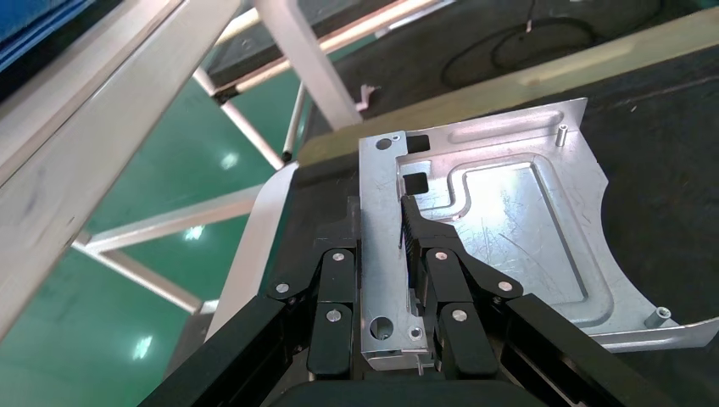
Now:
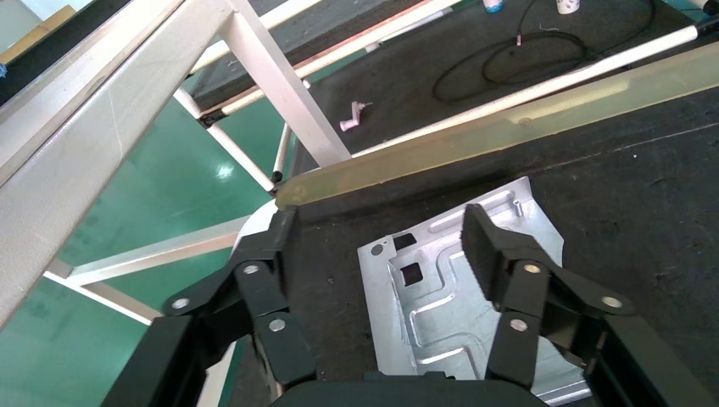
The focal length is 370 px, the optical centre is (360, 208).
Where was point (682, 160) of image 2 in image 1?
[677, 110]
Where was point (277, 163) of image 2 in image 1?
[287, 143]
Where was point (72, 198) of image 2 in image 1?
[139, 119]
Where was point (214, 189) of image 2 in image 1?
[220, 172]
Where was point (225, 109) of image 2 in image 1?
[239, 87]
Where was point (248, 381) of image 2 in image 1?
hidden
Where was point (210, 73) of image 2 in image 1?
[224, 52]
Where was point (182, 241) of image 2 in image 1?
[199, 209]
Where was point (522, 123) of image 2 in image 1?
[530, 84]
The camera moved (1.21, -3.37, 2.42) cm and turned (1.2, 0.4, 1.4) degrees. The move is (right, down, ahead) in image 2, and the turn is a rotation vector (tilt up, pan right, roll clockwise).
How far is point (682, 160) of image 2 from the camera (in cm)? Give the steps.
Match in image 1: (677, 110)
Lens distortion: small
Corrected for the turn = (677, 110) rotated by (-1.2, -0.4, -1.4) degrees = (668, 111)
Shift in y = 111 - 160 = -49 px
Pixels from centre = 111 - 208 = -97 px
Depth = (focal length * move down - pixels from centre * move ahead) / shift = (370 * (-3.37) - (-97) * 2.42) / (-49) = (-1246.9 - (-234.74)) / (-49) = -1012.16 / (-49) = 20.7 cm
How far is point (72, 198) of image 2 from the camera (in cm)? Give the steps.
Match in image 1: (139, 119)
Lens distortion: small
Corrected for the turn = (139, 119) rotated by (-1.2, -0.4, -1.4) degrees = (135, 132)
Shift in y = 132 - 198 = -66 px
Pixels from centre = 132 - 208 = -76 px
Depth = (focal length * move down - pixels from centre * move ahead) / shift = (370 * (-3.37) - (-76) * 2.42) / (-66) = (-1246.9 - (-183.92)) / (-66) = -1062.98 / (-66) = 16.1 cm
